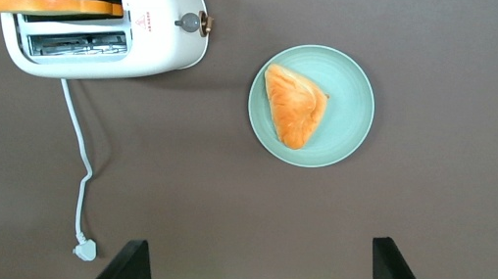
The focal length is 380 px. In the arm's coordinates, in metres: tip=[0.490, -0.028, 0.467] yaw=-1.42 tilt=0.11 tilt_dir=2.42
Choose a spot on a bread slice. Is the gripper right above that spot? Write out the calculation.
Bread slice: pixel (298, 102)
Spot straight below the gripper: (307, 84)
Gap right in the picture: about -0.013 m
Gap up in the picture: about -0.025 m
Picture right, in the arm's axes = (cos(yaw), sin(yaw)) = (cos(-1.42), sin(-1.42)) = (0.150, -0.989)
Picture up, in the arm's axes = (-sin(yaw), cos(yaw)) = (0.989, 0.150)
Move = gap right * picture right + gap up * picture up = -0.013 * (0.150, -0.989) + (-0.025) * (0.989, 0.150) = (-0.027, 0.009) m
Goal = tip + move = (0.490, -0.028) + (-0.027, 0.009) = (0.463, -0.019) m
Distance to move = sqrt((-0.027)^2 + 0.009^2) = 0.028 m
Lined up (within 0.02 m)? 0.028 >= 0.02, so no
